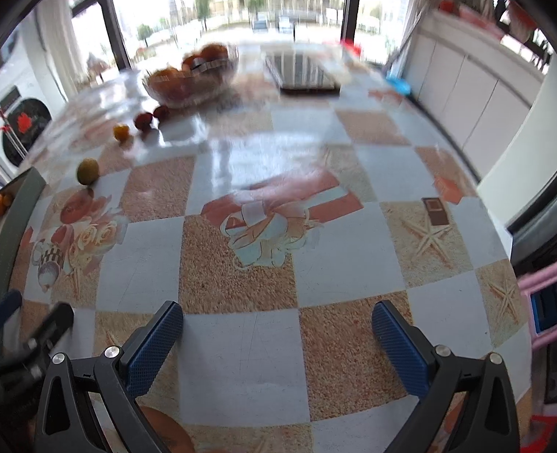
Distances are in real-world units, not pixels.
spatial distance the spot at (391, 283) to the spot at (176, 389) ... 13 cm
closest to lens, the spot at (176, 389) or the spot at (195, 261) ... the spot at (176, 389)
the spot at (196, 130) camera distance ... 19 cm
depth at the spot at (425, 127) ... 20 cm
